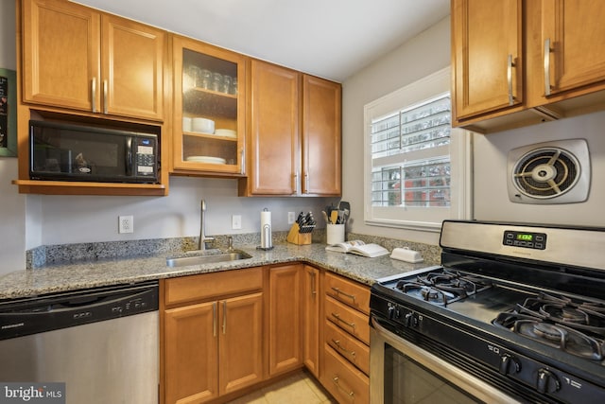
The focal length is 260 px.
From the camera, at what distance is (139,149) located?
1526mm

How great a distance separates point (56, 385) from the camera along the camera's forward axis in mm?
1170

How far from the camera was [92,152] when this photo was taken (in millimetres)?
1438

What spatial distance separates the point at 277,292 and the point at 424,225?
1.06m

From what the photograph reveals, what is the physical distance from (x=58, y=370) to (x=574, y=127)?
2.52 meters

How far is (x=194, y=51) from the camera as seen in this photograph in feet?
5.81

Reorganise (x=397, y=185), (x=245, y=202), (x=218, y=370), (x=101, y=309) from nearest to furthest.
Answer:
(x=101, y=309)
(x=218, y=370)
(x=397, y=185)
(x=245, y=202)

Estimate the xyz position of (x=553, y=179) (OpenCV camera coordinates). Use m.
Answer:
(1.12, -0.10, 1.15)

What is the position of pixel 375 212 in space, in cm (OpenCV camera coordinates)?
(58, 8, 202)

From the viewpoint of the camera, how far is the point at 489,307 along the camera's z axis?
3.16 feet

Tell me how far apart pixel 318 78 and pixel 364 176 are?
0.96m

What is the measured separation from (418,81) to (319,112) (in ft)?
2.75

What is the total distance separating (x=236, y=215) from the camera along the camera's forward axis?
2.20 meters

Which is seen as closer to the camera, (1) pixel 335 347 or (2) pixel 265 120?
(1) pixel 335 347

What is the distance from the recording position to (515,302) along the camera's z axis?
40.3 inches

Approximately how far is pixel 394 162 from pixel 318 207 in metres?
0.97

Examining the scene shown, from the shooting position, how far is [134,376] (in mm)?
1315

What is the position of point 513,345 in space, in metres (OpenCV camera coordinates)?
(0.60, 0.41, 0.73)

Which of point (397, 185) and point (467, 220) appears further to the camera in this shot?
point (397, 185)

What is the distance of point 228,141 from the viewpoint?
1.93 metres

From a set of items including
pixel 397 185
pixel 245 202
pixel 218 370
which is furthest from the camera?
pixel 245 202

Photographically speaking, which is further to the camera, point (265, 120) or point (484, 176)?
point (265, 120)

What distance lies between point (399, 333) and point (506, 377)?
36 cm
